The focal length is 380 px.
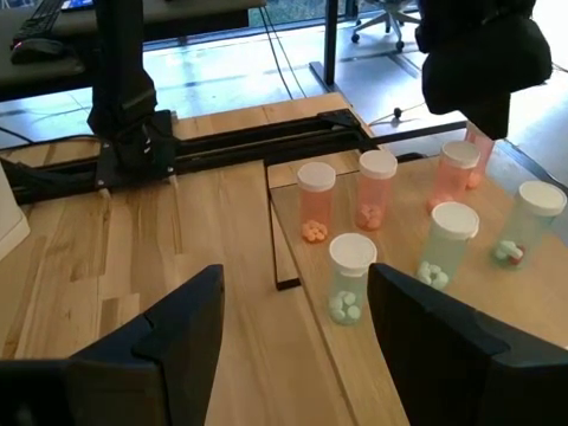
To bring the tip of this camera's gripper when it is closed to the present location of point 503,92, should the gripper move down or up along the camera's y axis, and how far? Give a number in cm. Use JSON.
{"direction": "up", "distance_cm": 9.5}

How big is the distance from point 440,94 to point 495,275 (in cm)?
13.2

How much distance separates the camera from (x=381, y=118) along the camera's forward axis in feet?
7.93

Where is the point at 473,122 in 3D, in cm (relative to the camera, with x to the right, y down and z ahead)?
(13.5, -6.5, 27.9)

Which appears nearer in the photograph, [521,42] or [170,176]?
[521,42]

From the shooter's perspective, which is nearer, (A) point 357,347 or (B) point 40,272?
(A) point 357,347

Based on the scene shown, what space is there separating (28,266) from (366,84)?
2666 mm

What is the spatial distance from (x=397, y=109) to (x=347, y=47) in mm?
1128

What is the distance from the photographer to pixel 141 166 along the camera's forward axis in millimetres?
589

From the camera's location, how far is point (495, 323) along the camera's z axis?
71 millimetres

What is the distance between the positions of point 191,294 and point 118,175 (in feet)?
1.82

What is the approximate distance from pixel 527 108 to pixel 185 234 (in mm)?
2549

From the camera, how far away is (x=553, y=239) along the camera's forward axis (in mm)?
299

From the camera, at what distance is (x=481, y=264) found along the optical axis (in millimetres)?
283

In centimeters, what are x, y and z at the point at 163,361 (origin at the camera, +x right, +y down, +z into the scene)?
(-1.9, 2.3, 5.8)

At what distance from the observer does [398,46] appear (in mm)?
3271

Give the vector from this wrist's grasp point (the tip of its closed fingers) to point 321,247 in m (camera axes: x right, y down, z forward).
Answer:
(0.023, 0.008, 0.189)

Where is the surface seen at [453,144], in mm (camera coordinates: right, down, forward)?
(126, -51, 290)

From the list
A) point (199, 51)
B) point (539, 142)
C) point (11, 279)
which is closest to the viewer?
point (11, 279)

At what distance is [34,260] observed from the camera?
0.49m

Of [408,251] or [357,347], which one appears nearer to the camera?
[357,347]

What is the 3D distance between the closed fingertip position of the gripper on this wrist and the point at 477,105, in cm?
21.8

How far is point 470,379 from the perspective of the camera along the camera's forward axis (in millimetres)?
63

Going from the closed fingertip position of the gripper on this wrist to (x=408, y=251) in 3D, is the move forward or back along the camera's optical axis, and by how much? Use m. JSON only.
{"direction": "forward", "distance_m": 0.186}

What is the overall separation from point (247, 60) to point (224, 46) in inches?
16.71

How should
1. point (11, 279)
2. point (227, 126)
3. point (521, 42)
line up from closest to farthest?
point (521, 42), point (11, 279), point (227, 126)

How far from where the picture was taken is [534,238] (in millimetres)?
259
